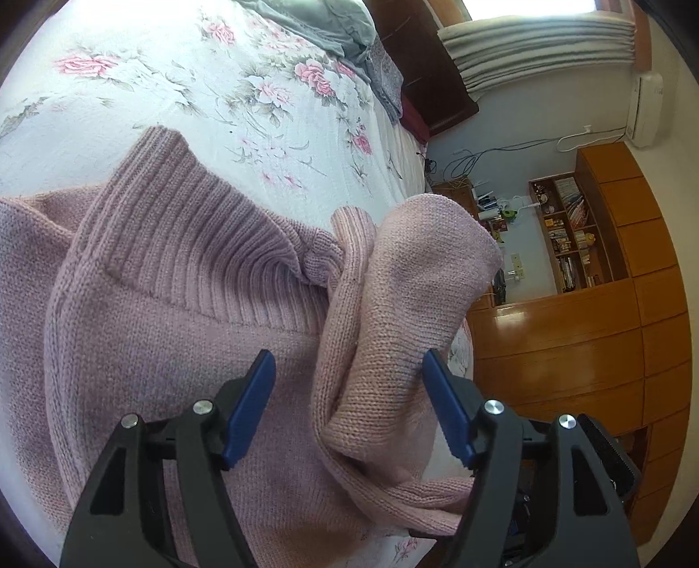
Prompt: What distance separates the surface at [439, 142] from the camera in meters? A rough figure will do.
Response: 1.85

Prompt: The surface at [558, 354] is how far from the camera in meters? A rough figure will do.
Response: 1.43

Prompt: Please identify which of the surface at [289, 266] and the pink sweater at [171, 332] is nearest the camera.
Response: pink sweater at [171, 332]

Prompt: Report the depth value at the surface at [241, 391]. Report lengths in meters. A rough figure will do.
Response: 0.08

